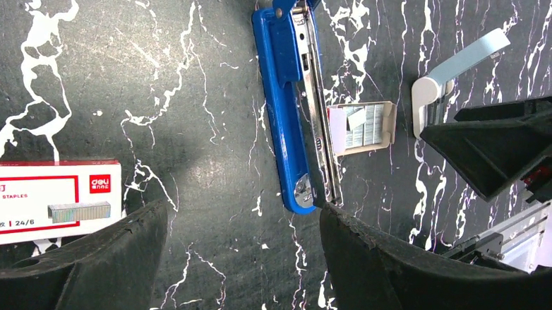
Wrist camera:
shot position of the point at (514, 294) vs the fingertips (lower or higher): lower
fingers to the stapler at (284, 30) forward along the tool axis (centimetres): 10.3
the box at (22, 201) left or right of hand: left
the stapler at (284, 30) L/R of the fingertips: right
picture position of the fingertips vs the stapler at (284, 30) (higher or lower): lower
